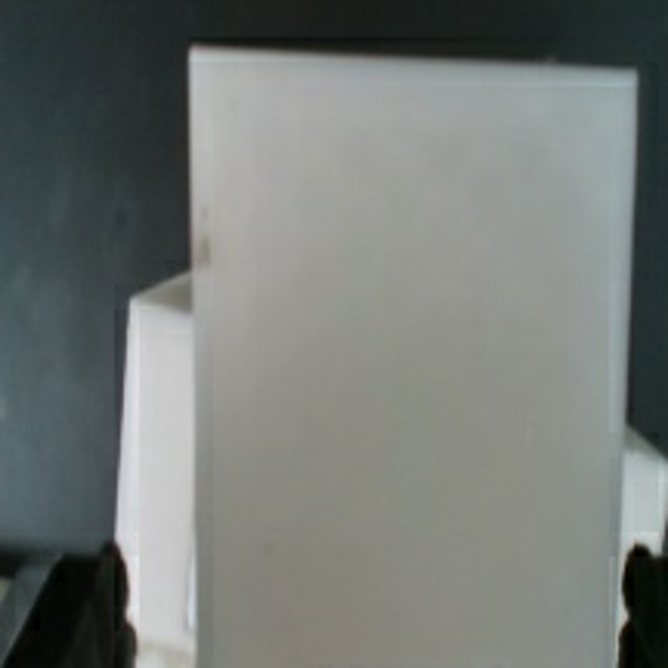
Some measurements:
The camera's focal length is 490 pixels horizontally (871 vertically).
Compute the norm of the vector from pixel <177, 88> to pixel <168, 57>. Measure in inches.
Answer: 0.4 inches
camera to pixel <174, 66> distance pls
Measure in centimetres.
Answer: 23.4 centimetres
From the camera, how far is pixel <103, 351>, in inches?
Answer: 9.8 inches
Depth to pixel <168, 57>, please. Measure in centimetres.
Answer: 23.4 centimetres
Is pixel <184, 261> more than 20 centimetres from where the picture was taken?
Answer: Yes
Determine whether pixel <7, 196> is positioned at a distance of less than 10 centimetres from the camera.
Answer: No
